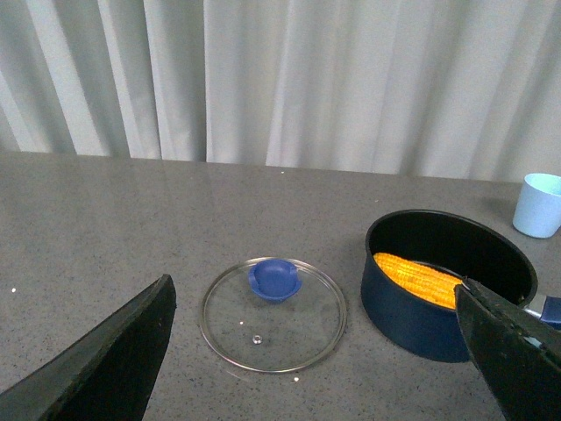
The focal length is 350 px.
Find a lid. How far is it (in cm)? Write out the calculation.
Location: (264, 335)
Edges: (200, 315), (345, 315)
Size in the image = 345 - 200 = 145 px
Actual size: about 16.6 cm
Distance = focal length * actual size / size in the image = 350 * 16.6 / 145 = 40.1 cm
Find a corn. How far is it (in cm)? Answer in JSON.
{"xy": [425, 282], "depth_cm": 38.6}
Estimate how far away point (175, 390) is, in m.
0.323
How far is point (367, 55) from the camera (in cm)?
60.4
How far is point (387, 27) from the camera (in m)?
0.575
